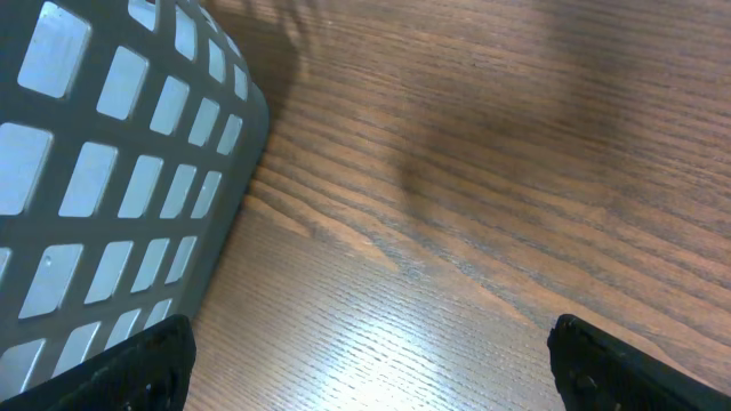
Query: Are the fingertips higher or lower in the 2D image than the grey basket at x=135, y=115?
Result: The fingertips are lower in the 2D image.
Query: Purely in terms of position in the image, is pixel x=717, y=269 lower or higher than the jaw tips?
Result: Pixel x=717, y=269 is higher in the image.
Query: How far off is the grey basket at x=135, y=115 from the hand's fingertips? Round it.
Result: It's 10 cm.
